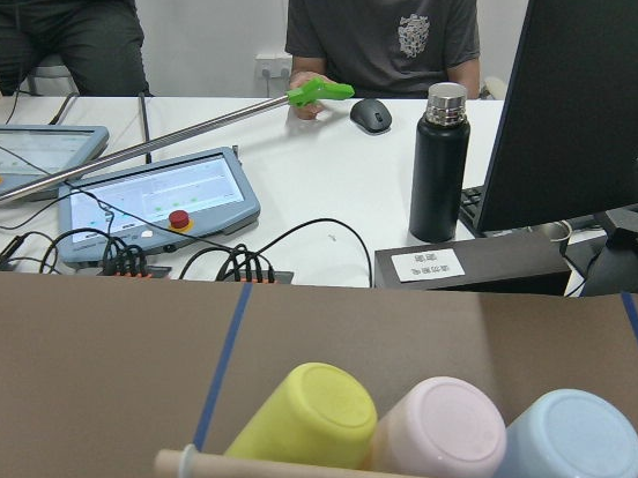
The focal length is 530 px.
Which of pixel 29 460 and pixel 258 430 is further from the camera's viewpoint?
pixel 29 460

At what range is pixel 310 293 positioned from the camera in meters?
0.576

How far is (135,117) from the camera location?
1.150 meters

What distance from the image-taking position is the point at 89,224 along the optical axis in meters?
0.820

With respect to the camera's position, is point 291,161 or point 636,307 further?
point 291,161

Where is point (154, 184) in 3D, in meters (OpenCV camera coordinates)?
(-0.274, -0.091, 0.892)

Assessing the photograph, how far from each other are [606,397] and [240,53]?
225.4cm

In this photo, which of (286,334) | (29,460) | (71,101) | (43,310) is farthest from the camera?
(71,101)

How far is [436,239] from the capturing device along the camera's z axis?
0.782m

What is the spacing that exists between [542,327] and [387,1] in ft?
3.224

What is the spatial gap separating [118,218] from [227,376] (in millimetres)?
422

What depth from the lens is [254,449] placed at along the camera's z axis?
29.4cm

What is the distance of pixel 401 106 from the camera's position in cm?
114.1

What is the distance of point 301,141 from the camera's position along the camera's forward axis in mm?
1041

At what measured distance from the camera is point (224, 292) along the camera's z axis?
0.581 metres

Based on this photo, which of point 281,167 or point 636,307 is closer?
point 636,307

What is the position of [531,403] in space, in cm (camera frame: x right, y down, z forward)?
(18.5, 14.4, 46.1)

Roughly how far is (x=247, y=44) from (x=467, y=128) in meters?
1.899

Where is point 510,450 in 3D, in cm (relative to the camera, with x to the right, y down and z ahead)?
(10.3, 11.4, 28.4)

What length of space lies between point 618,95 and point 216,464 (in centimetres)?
48.7

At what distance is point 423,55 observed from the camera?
132.4cm

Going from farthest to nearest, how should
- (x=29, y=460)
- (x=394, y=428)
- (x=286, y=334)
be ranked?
1. (x=286, y=334)
2. (x=29, y=460)
3. (x=394, y=428)

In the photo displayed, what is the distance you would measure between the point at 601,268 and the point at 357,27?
2.888 feet
